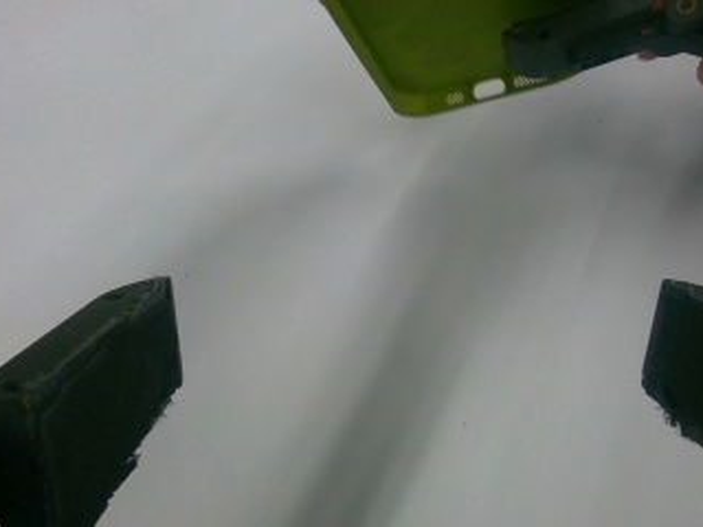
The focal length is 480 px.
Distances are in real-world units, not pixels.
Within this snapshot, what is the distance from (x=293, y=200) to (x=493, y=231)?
93 millimetres

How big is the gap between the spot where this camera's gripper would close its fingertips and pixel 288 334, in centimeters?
8.9

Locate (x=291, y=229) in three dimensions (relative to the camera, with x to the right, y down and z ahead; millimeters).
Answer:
(-26, -15, 212)

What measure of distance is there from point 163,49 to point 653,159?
26.9 centimetres

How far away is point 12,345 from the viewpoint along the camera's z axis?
0.182 m

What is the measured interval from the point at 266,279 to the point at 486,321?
94 mm

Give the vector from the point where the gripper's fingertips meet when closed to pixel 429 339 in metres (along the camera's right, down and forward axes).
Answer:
(0.018, 0.023, 0.080)

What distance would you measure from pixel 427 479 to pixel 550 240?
0.121 meters

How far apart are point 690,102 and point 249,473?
30.5 cm

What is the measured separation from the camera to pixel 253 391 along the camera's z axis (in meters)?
0.179

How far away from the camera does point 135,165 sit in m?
0.223

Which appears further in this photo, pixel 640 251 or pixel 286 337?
pixel 640 251

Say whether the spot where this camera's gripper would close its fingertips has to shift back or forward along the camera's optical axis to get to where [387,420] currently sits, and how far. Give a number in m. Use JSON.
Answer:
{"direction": "forward", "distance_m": 0.064}

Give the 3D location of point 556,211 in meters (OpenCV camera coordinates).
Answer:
(0.100, -0.025, 0.227)

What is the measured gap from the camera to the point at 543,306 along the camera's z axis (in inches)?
8.00

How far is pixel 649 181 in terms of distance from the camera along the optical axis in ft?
0.785

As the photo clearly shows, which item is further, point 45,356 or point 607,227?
point 607,227

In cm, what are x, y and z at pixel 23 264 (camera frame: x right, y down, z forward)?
(-13.3, 0.0, 19.7)

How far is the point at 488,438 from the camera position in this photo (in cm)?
17.7

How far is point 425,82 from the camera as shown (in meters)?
0.177

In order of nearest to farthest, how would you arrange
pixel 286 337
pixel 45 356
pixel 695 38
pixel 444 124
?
pixel 45 356, pixel 695 38, pixel 286 337, pixel 444 124

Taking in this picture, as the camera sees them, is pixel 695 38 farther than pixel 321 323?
No

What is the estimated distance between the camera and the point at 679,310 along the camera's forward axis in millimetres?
78

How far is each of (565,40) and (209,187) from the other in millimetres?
155

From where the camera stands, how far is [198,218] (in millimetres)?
212

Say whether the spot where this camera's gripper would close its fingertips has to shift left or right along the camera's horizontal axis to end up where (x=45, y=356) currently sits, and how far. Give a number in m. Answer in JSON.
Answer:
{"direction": "left", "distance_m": 0.054}

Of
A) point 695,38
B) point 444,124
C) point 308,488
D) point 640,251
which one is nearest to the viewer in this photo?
point 695,38
